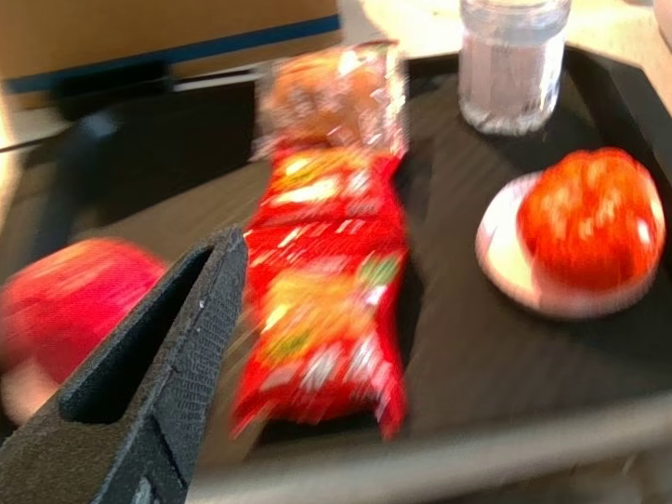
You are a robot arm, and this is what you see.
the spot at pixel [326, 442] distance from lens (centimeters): 30.7
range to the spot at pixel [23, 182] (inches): 17.5
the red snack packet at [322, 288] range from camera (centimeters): 32.3
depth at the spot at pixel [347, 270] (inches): 13.0
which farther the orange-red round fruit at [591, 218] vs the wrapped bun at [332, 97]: wrapped bun
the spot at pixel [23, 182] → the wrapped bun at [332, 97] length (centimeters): 21.8
